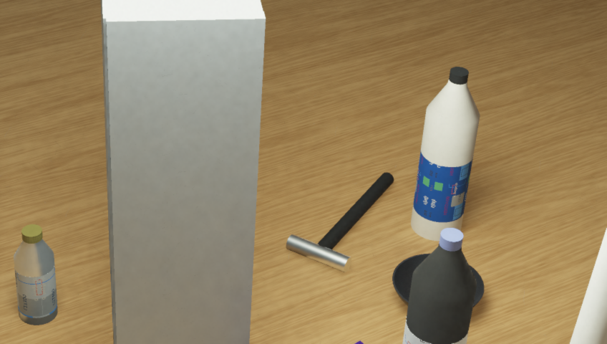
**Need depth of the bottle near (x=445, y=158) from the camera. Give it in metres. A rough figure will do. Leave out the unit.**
2.1

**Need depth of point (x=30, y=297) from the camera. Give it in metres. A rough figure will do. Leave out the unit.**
1.9

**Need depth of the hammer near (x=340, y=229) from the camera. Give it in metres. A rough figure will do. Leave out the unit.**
2.1

